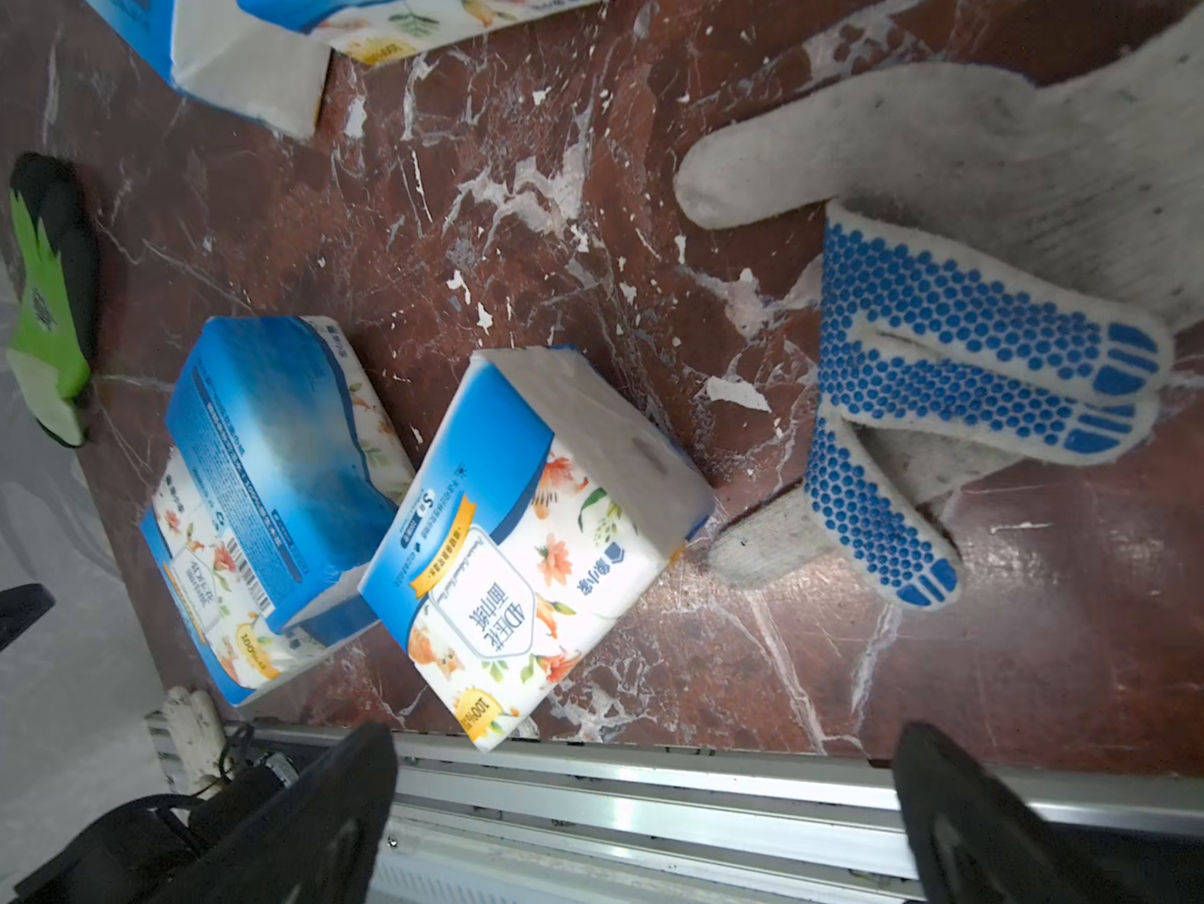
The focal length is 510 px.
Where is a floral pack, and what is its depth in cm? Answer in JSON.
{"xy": [554, 502], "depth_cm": 16.4}
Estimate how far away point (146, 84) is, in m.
0.345
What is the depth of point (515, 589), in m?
0.179
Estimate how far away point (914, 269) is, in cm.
14.9
